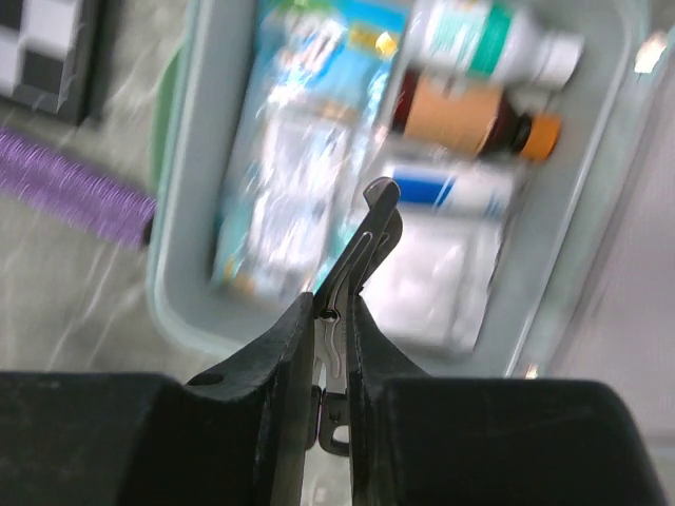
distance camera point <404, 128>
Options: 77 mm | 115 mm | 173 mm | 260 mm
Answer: 260 mm
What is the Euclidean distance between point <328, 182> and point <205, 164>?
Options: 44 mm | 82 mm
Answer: 82 mm
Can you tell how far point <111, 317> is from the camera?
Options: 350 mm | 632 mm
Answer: 350 mm
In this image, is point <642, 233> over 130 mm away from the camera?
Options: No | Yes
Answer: Yes
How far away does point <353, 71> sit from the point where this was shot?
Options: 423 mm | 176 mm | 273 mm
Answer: 273 mm
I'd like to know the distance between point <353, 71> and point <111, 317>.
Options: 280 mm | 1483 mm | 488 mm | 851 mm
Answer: 280 mm
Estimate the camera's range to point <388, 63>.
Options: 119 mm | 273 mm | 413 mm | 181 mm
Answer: 273 mm
